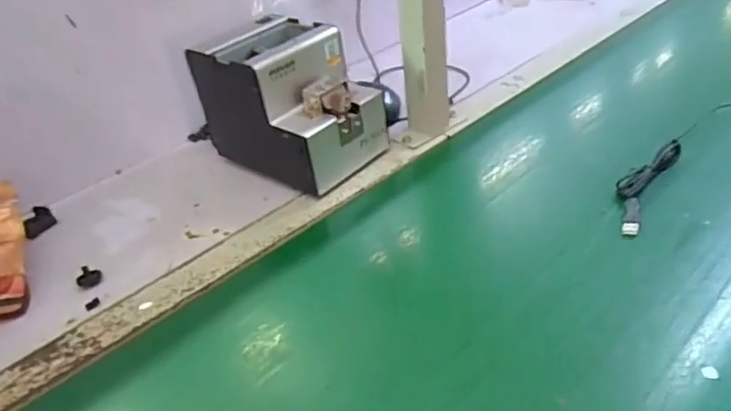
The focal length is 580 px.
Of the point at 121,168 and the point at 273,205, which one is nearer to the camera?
the point at 273,205

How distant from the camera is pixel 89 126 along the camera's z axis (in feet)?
2.382

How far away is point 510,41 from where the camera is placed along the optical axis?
38.32 inches

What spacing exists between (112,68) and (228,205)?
9.40 inches

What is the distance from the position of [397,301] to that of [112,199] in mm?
356

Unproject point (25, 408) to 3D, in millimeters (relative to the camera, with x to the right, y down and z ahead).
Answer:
(-266, 160, 466)

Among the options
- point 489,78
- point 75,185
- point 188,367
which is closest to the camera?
point 188,367

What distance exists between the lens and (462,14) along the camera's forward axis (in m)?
1.143

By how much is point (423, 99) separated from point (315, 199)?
18.0cm

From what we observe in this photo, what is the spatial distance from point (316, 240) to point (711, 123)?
0.493 metres

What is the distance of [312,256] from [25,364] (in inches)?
10.98

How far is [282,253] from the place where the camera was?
0.614 m

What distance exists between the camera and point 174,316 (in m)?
0.526

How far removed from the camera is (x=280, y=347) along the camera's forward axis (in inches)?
24.47

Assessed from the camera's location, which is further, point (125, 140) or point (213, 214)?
point (125, 140)

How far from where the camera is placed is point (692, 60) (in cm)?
81.5

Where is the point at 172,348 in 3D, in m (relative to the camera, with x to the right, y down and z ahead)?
(-0.171, 0.127, 0.525)

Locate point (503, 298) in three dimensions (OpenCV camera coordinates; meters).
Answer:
(0.180, 0.122, 0.744)

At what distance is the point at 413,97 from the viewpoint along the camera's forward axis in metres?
0.695

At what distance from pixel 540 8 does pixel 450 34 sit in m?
0.193

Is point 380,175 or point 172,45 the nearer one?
point 380,175

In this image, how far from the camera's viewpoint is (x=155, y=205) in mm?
675

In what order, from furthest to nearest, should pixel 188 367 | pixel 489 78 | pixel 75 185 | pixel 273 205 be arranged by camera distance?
1. pixel 489 78
2. pixel 75 185
3. pixel 273 205
4. pixel 188 367
